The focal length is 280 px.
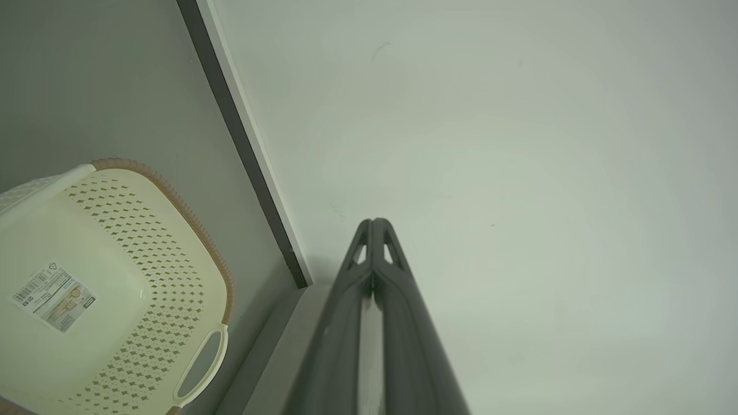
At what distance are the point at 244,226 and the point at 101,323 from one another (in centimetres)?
35.1

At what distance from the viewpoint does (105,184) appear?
13.06 inches

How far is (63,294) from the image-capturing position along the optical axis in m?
0.348

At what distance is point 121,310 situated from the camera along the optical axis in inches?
16.36

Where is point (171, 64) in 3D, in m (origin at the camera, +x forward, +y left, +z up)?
(0.483, 0.355, 0.280)

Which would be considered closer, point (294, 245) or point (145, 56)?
point (145, 56)

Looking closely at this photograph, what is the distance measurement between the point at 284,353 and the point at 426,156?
20.28 inches

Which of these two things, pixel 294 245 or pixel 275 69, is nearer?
pixel 275 69

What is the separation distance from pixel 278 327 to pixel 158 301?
0.887ft

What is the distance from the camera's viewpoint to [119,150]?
40.9cm

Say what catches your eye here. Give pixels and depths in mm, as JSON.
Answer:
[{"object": "basket", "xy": [103, 287], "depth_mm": 397}]

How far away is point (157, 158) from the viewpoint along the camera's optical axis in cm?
47.1

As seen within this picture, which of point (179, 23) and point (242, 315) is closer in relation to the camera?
point (179, 23)

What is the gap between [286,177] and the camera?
0.684 m

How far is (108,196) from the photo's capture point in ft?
1.139

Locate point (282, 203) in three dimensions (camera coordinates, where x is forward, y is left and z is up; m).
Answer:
(0.739, 0.231, 0.046)

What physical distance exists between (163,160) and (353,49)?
386mm

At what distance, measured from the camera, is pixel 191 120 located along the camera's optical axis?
1.755 ft
